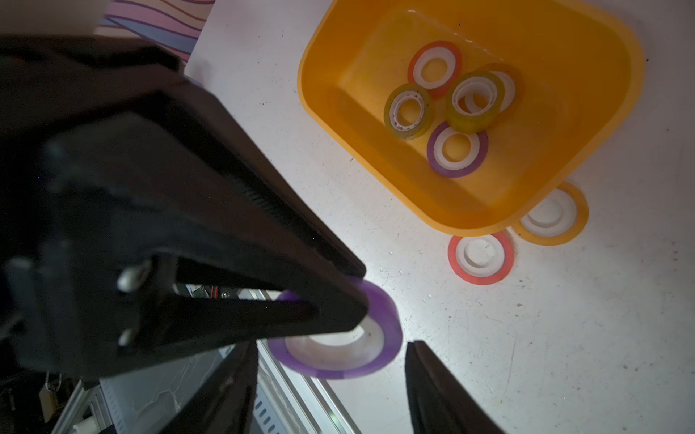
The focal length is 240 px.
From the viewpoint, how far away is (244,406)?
8.3 centimetres

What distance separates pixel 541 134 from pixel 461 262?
130 mm

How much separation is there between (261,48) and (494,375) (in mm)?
483

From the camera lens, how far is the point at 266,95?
0.36 meters

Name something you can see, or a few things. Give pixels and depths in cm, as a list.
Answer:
- red roll (481,258): 23.5 cm
- orange tray (564,49): 18.2 cm
- yellow roll (553,214): 21.3 cm

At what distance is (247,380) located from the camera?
0.09m

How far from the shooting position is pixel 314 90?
11.67 inches

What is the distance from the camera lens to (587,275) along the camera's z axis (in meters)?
0.20

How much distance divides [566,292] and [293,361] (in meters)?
0.24

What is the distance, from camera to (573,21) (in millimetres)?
163

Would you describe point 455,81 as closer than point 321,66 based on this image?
Yes

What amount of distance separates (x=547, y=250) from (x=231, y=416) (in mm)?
262

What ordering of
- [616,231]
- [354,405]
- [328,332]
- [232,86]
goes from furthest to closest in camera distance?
[232,86]
[354,405]
[616,231]
[328,332]

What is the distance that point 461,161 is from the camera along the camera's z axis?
0.801 feet

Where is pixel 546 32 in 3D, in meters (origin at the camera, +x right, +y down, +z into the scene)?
(0.156, -0.129, 0.182)

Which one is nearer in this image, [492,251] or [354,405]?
[492,251]

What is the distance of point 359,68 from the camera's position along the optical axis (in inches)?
11.79

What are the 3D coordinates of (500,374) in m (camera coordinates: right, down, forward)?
(0.152, 0.139, 0.229)
